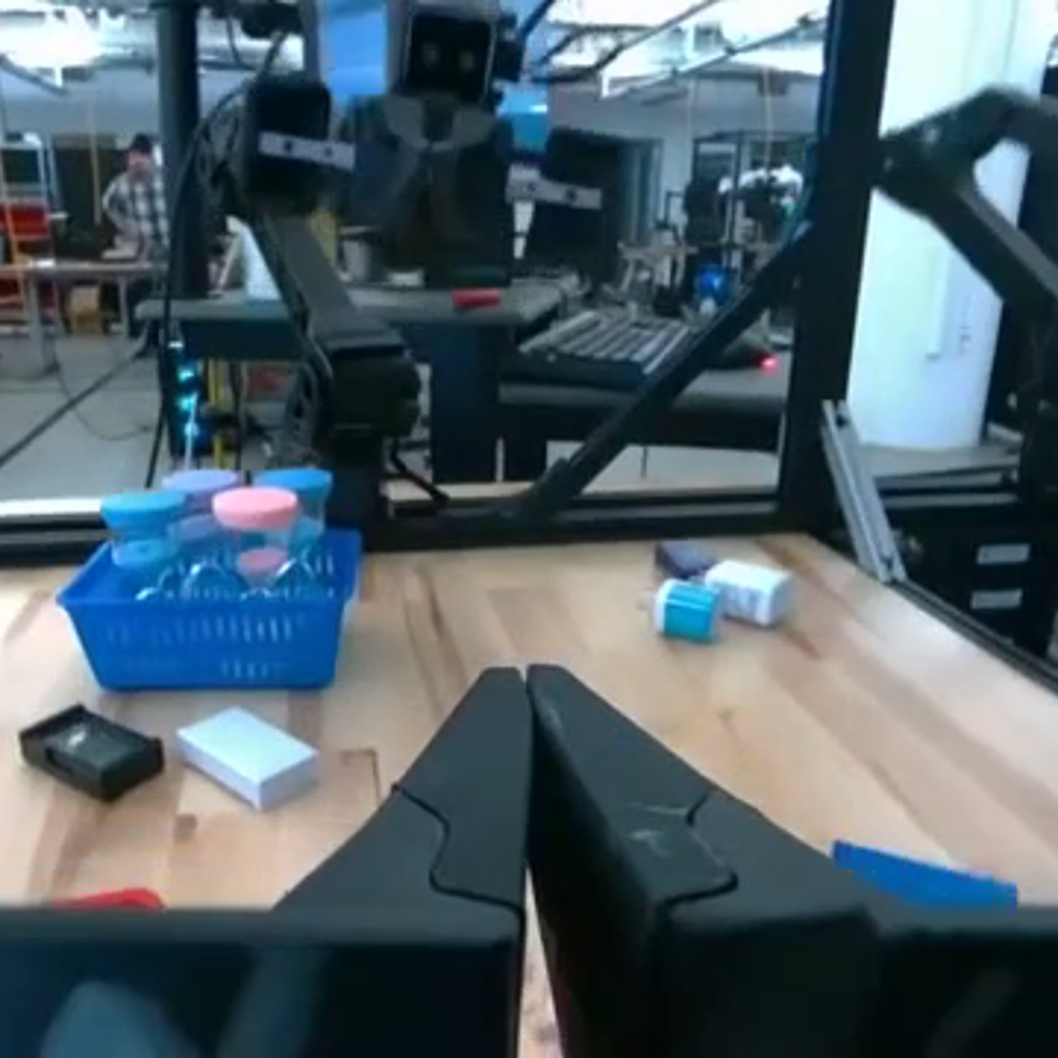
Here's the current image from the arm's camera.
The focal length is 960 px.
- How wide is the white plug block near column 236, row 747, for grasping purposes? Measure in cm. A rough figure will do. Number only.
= 4
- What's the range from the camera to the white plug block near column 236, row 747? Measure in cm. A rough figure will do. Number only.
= 43
